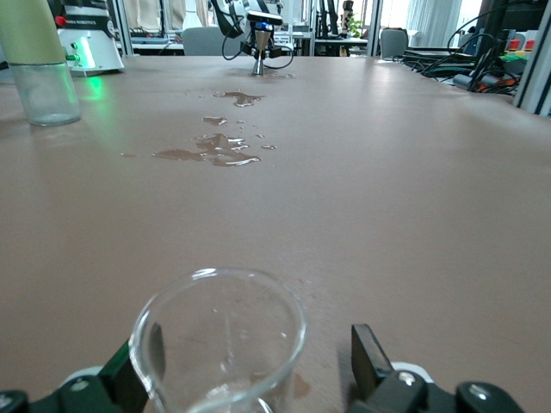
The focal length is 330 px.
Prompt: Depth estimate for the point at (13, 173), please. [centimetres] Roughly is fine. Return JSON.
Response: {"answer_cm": 34}

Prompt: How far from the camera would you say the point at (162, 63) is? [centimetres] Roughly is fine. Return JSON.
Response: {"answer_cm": 125}

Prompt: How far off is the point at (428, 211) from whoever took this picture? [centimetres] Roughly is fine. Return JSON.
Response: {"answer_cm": 28}

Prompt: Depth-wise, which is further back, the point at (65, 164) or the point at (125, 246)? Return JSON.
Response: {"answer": "point at (65, 164)"}

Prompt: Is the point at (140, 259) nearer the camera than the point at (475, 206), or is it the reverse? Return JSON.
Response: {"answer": "point at (140, 259)"}

